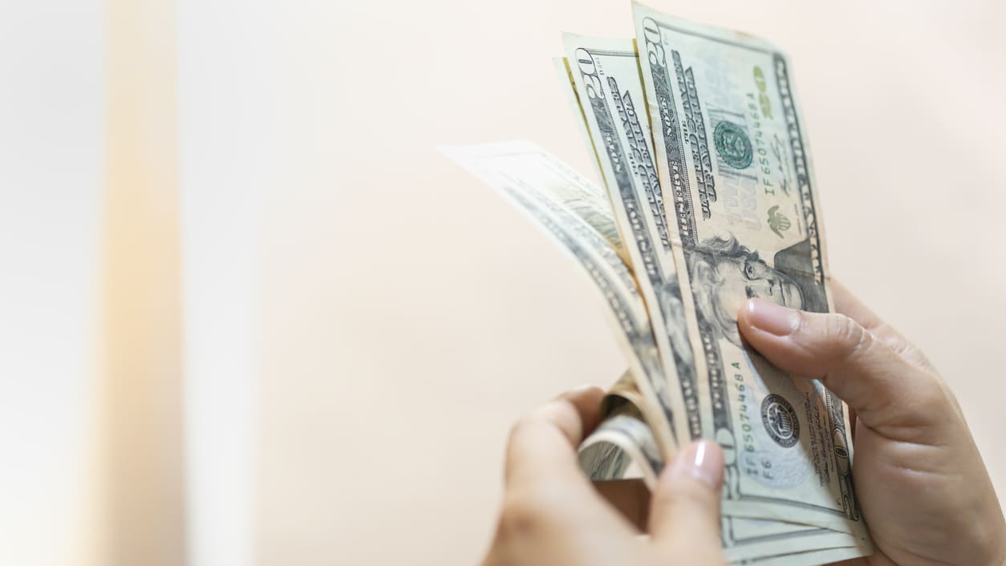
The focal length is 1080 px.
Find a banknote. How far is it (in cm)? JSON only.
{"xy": [660, 280], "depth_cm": 28.6}
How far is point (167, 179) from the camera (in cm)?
39.9
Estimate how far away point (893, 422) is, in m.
0.30
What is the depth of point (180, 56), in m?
0.40
